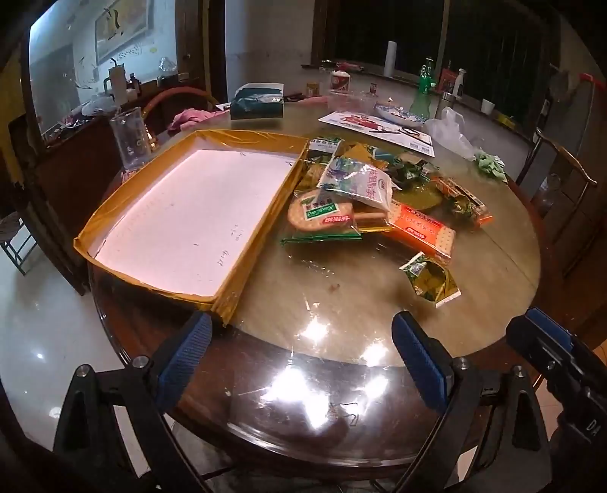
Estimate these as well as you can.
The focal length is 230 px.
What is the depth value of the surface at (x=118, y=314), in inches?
8.0 inches.

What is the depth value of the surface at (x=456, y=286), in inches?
7.7 inches.

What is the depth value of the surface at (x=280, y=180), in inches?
12.9 inches.

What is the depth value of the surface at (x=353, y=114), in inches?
24.7 inches.

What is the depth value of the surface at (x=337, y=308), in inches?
9.4 inches.

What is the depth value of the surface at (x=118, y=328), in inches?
7.6 inches.

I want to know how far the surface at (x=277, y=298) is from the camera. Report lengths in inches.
9.6 inches.

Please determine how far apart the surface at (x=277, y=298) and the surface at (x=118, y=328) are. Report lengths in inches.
7.6 inches.

